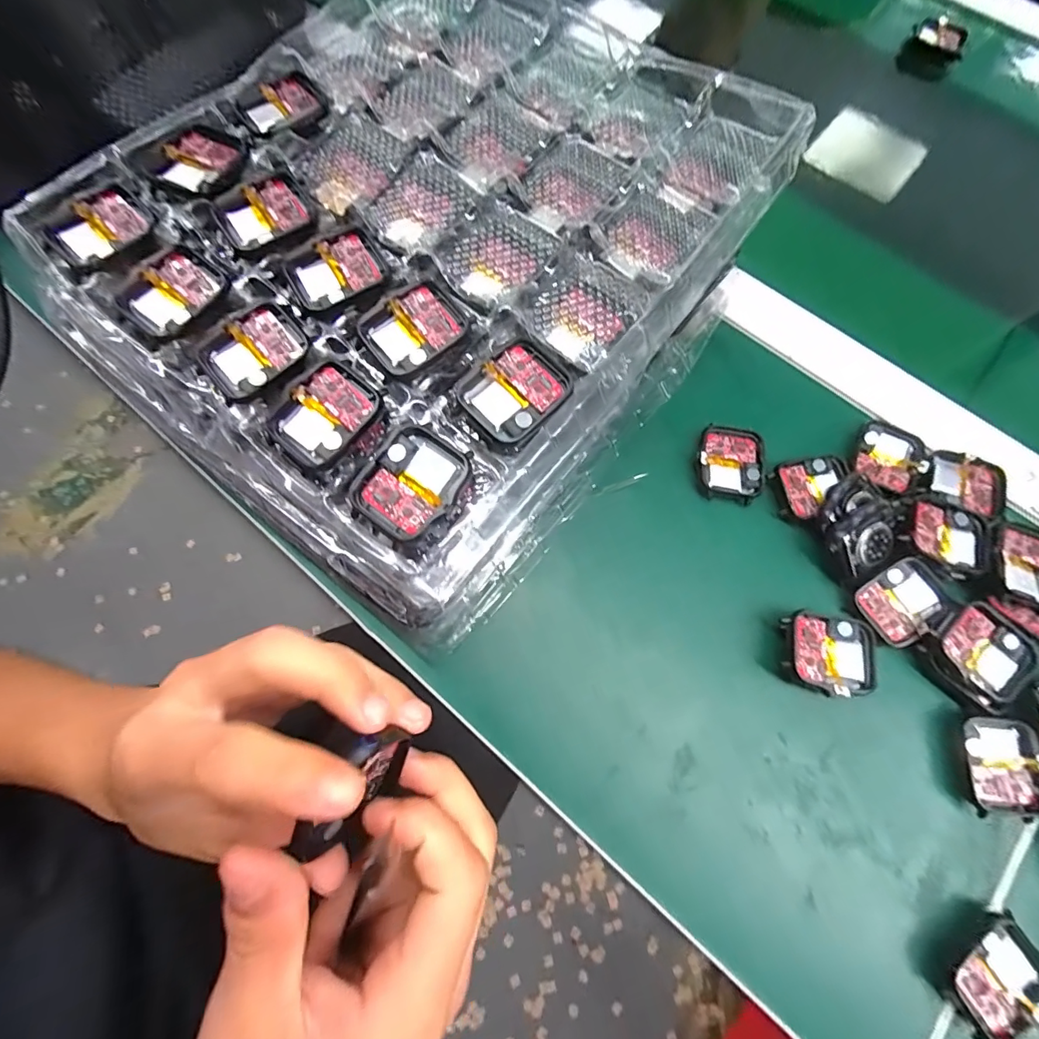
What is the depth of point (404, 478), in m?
0.18
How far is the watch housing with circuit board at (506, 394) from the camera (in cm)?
19.6
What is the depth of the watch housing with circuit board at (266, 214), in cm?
21.8
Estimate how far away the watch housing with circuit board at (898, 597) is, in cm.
24.6
